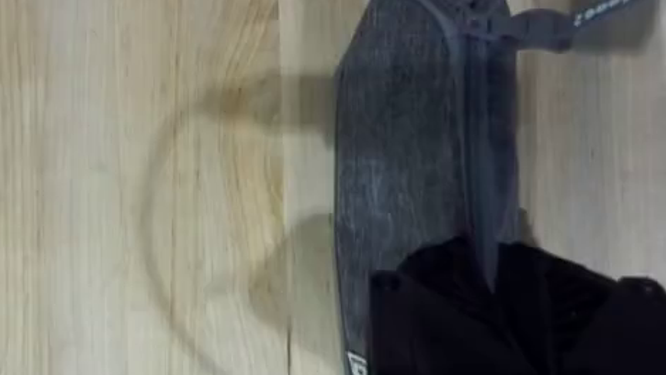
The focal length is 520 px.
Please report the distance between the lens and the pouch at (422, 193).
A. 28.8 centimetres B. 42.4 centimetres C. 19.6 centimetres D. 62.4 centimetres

C

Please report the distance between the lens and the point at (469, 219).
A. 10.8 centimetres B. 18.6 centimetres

B

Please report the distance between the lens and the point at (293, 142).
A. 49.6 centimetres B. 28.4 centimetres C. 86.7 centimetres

B

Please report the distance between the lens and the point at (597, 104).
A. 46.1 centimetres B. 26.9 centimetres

B

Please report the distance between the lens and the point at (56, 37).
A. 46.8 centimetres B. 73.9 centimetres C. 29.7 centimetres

C

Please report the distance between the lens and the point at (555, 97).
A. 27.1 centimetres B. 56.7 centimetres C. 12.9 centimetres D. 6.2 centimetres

A

